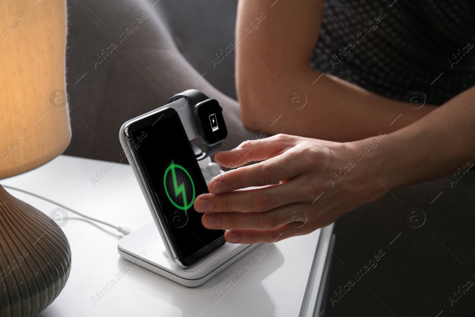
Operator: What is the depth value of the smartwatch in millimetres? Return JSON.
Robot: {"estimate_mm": 454}
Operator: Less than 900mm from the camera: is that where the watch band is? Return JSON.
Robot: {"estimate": true}
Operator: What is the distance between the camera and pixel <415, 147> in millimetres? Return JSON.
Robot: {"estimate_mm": 540}
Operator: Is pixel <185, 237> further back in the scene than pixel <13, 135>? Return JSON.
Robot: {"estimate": true}
